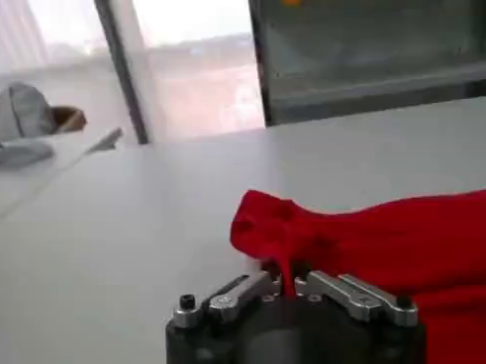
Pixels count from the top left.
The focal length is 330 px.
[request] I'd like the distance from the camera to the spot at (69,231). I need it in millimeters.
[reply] 378 millimeters.
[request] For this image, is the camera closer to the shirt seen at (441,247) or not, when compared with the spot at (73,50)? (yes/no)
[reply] Yes.
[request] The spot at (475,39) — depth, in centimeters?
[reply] 130.7 centimeters.
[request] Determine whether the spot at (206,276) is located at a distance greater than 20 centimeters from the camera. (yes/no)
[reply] Yes.
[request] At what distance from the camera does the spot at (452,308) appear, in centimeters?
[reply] 18.3 centimeters.
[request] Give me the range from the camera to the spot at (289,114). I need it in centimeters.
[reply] 145.5 centimeters.
